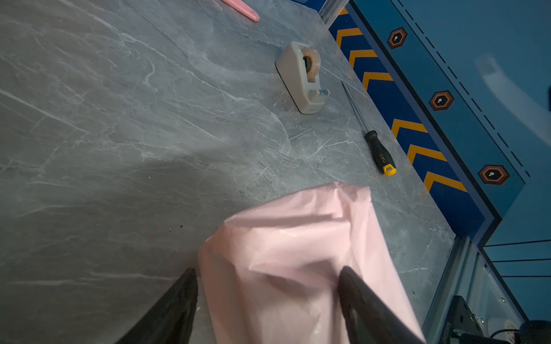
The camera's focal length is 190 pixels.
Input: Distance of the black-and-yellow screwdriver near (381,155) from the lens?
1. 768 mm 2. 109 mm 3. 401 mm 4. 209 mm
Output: 3
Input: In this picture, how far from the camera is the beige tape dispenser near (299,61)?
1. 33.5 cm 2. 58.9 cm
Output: 1
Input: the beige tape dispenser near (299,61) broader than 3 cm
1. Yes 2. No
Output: 1
